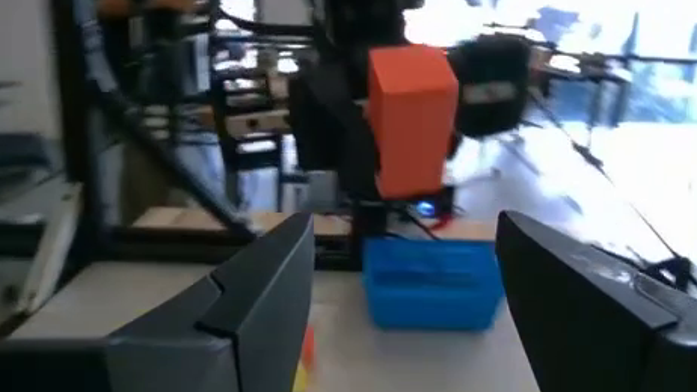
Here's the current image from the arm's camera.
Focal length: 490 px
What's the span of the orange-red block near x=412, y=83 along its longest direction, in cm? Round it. It comes to about 6 cm.
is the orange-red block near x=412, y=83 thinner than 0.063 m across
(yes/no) Yes
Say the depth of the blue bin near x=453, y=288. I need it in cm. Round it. Estimated at 51 cm.
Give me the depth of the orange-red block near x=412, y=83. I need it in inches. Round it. Somewhere near 7 in.
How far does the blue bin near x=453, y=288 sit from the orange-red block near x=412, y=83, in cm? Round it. About 37 cm, straight-line.
